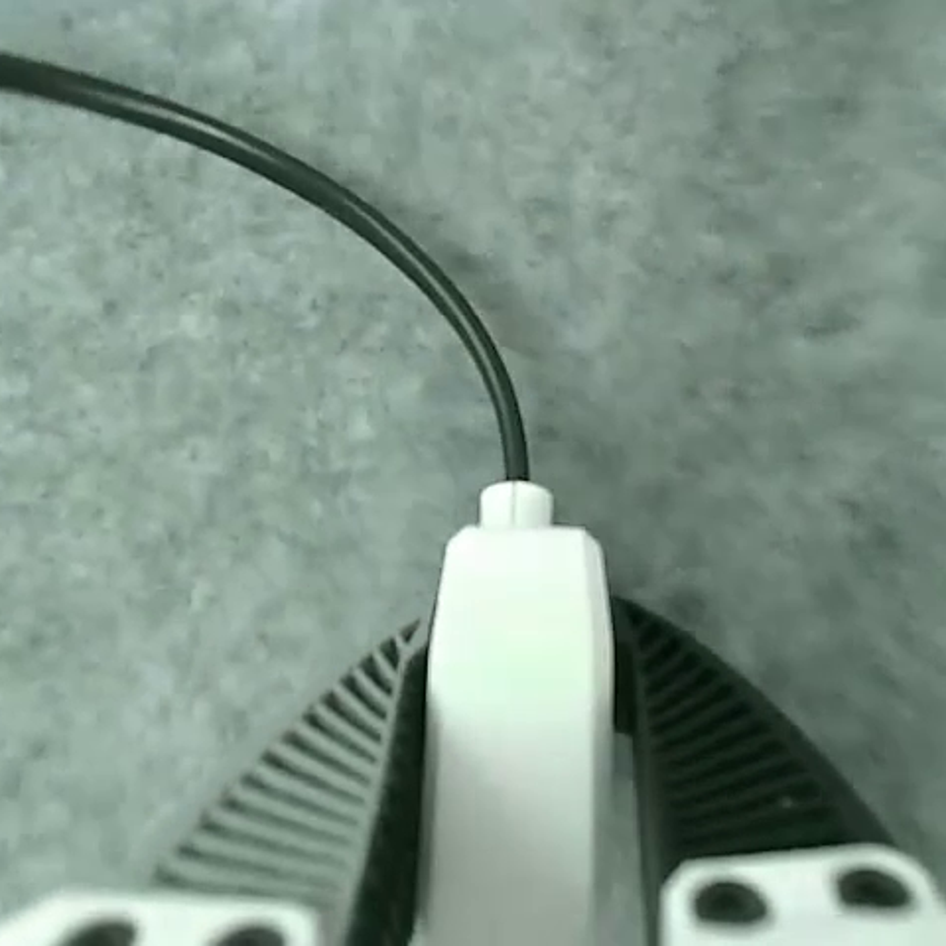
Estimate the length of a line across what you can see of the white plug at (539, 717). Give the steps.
Actual size ≈ 2.1 cm
Edge pixels: (429, 712), (612, 721)
Apparent size = √((612 - 429)² + (721 - 712)²) = 183 px
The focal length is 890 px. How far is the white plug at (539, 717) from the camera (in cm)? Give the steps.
Distance = focal length · actual size / apparent size = 890 · 2.1 / 183 = 10.2 cm
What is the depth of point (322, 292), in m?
0.137
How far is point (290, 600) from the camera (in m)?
0.136
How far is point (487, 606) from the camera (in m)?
0.104
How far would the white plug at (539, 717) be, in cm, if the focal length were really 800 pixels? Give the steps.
Distance = focal length · actual size / apparent size = 800 · 2.1 / 183 = 9.2 cm
